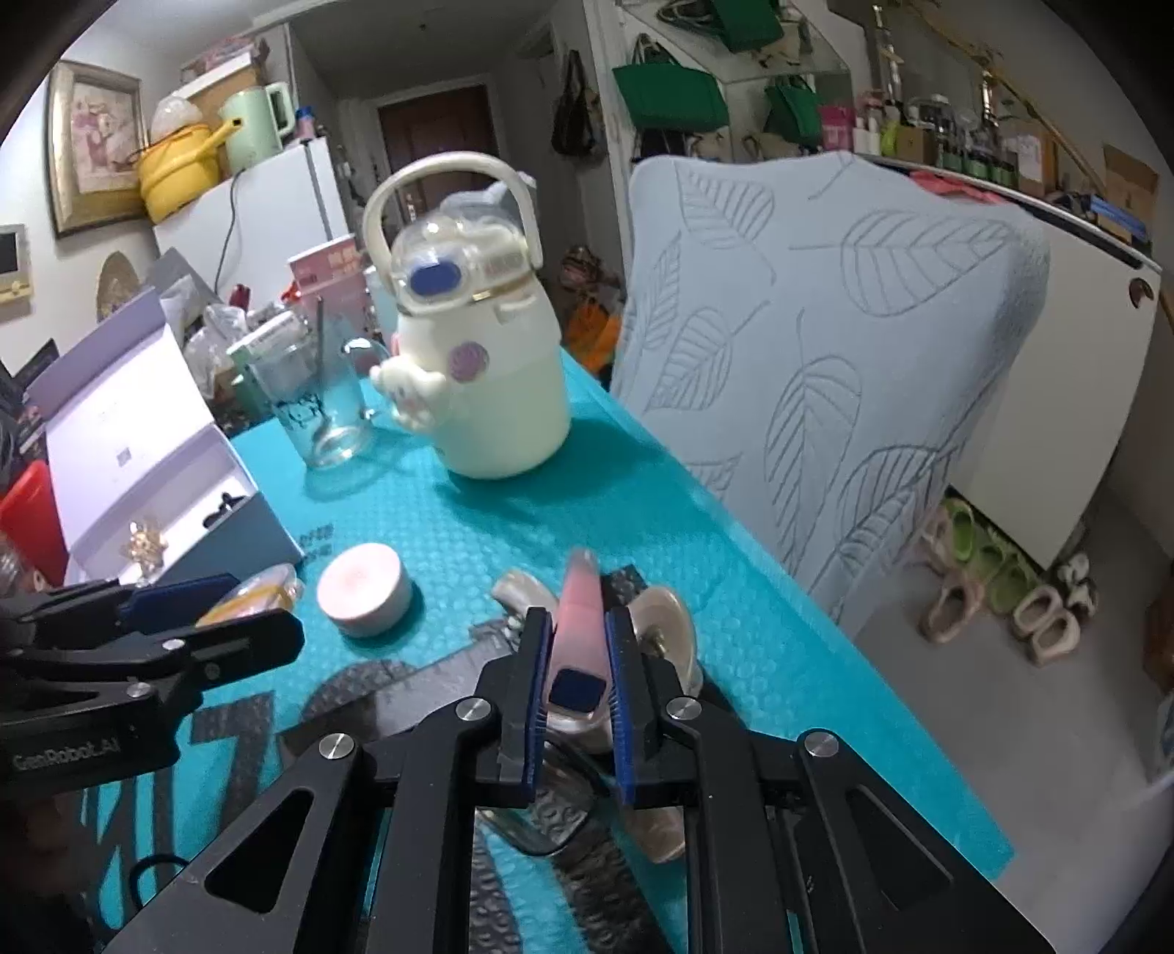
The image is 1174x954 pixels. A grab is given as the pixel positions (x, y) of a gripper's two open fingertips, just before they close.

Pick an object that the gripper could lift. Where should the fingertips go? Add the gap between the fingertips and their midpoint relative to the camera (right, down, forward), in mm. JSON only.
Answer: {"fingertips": [[321, 637], [421, 559]], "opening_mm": 71, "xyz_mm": [-110, 52, 218]}

